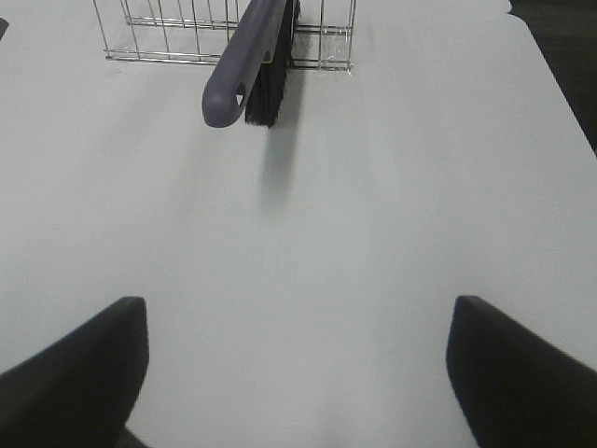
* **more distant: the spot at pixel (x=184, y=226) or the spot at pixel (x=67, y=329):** spot at pixel (x=184, y=226)
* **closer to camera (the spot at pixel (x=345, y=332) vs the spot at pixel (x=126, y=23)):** spot at pixel (x=345, y=332)
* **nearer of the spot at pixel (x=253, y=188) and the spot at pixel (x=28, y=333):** spot at pixel (x=28, y=333)
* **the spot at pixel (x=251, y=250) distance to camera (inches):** 16
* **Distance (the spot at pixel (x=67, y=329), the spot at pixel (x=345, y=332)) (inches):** 8
